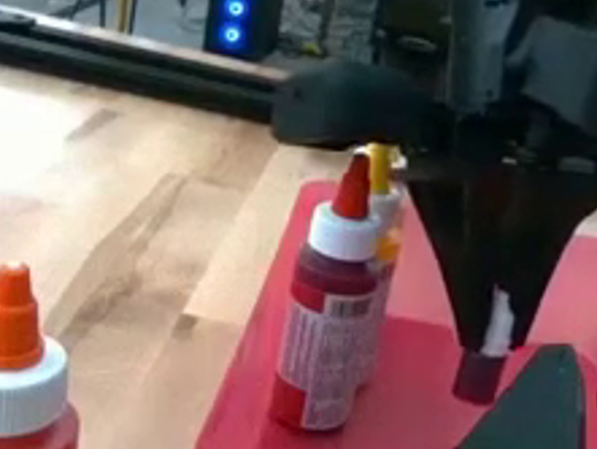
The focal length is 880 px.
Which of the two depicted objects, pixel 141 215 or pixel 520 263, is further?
pixel 141 215

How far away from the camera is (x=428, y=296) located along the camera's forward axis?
50.1cm

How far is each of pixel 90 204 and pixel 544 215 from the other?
0.34 metres

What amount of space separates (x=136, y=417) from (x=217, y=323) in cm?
9.3

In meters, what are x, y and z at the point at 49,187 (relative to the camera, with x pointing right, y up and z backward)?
(-0.151, 0.023, -0.612)

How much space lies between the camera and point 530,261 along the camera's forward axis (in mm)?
351

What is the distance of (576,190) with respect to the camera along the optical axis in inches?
13.31

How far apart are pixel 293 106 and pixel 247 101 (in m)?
0.48

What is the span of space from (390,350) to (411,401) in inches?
1.75

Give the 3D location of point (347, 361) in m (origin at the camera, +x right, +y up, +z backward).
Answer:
(0.022, -0.059, -0.386)

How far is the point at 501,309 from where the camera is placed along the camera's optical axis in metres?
0.36

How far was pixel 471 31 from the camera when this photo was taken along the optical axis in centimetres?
33.2

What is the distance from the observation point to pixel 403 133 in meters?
0.33

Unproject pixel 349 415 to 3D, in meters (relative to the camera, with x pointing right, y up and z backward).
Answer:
(0.025, -0.087, -0.406)

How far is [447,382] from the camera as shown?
0.45 m

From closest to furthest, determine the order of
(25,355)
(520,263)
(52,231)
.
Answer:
(25,355) → (520,263) → (52,231)

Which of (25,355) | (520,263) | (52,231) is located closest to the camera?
(25,355)

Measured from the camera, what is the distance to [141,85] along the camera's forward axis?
0.82 meters

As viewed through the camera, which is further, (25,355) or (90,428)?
(90,428)

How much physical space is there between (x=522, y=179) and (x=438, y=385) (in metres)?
0.15

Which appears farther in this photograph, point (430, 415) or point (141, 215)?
point (141, 215)

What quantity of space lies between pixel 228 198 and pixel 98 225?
0.317 feet

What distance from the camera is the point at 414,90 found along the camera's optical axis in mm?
327
